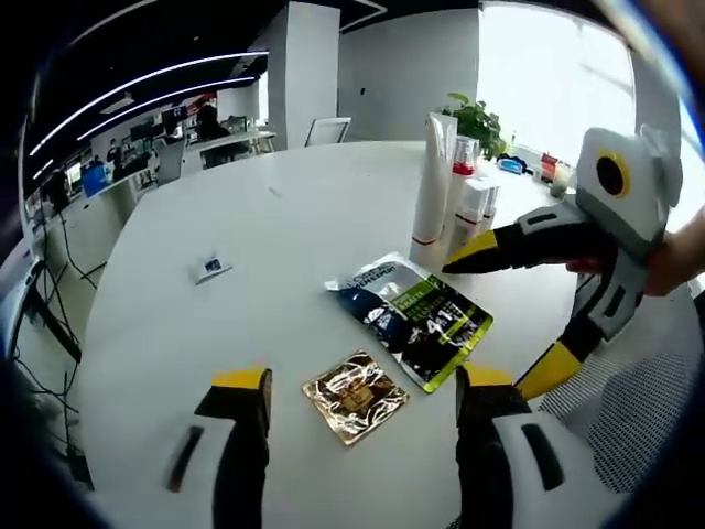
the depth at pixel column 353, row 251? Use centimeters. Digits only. 32.1
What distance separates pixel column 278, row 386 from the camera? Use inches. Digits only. 6.5
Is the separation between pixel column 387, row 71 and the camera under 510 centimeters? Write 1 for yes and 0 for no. 1
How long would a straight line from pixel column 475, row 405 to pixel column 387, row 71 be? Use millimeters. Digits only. 3456
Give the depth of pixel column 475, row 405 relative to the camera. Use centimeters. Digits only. 6.8
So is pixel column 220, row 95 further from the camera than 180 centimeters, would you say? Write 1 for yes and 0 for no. 1
